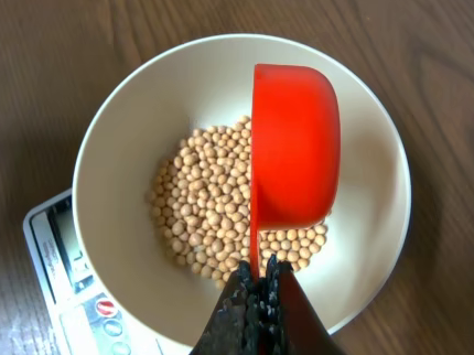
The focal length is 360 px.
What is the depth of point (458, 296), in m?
0.26
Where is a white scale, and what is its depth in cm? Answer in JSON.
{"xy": [56, 238], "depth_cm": 24.9}
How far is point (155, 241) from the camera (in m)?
0.22
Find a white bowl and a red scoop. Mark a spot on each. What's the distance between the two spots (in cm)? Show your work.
White bowl: pixel (110, 162), depth: about 19.9 cm
Red scoop: pixel (293, 139), depth: about 10.7 cm
Offset across the image: about 9.1 cm
Depth offset = 19.9 - 10.7 = 9.2 cm
Total distance = sqrt(offset across the image^2 + depth offset^2) = sqrt(9.1^2 + 9.2^2) = 12.9 cm
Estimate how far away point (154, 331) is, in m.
0.15
